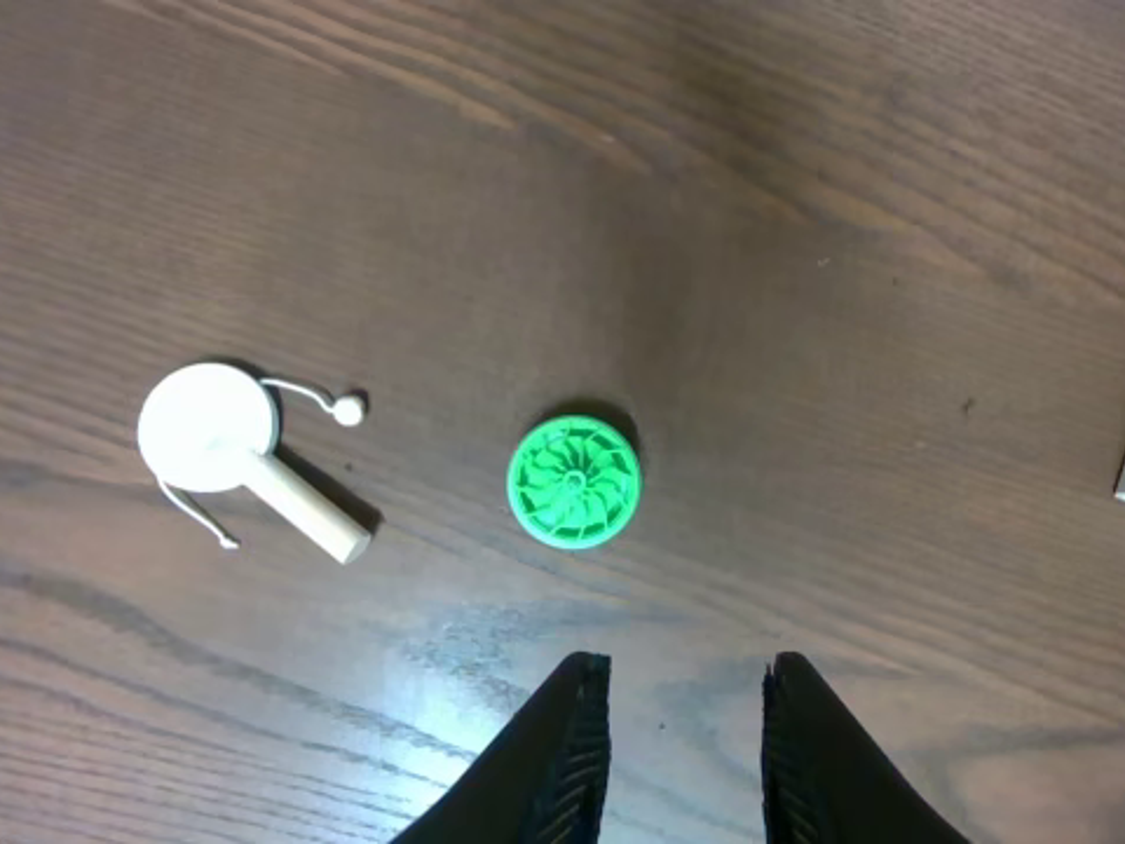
From the image, the width of the green round toy is estimated at 51 millimetres.
The camera is separated from the green round toy by 297 millimetres.
